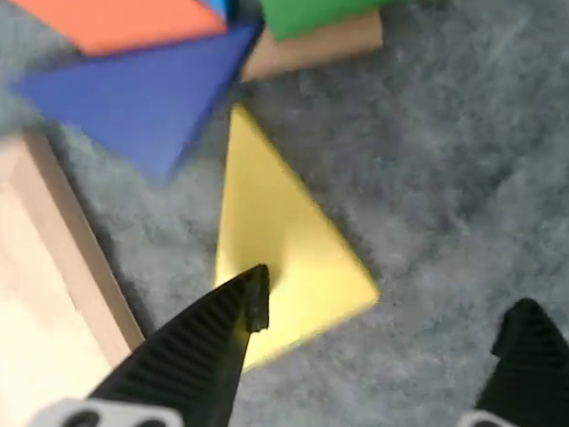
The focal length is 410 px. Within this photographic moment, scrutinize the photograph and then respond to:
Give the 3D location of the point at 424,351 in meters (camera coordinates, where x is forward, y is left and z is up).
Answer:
(0.136, -0.046, -0.046)

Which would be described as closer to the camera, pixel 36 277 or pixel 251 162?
pixel 251 162

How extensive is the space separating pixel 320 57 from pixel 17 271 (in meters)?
0.114

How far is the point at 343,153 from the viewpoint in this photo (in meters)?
0.113

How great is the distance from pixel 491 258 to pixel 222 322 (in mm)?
81

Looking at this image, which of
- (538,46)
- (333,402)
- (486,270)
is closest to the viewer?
(538,46)

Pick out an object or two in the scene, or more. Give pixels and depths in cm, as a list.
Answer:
- tray (72, 224): 11.9 cm
- blue triangle (148, 95): 10.1 cm
- yellow triangle (285, 224): 11.5 cm

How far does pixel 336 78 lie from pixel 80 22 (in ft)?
0.204

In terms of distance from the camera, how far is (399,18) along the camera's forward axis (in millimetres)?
99

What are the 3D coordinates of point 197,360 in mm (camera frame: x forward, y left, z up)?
(88, 18, -31)

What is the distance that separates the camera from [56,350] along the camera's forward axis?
0.144 m

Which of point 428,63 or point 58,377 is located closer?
point 428,63

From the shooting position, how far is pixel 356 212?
0.391ft

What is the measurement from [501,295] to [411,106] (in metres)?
0.066

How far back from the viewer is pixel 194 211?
123mm

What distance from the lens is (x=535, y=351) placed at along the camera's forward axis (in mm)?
88

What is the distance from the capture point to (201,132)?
0.114 metres

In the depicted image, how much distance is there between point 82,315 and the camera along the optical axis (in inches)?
5.02
